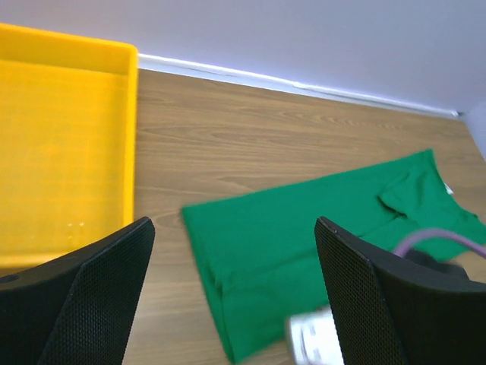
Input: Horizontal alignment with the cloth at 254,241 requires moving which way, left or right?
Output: Right.
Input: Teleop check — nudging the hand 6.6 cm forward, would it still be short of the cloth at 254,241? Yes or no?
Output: Yes.
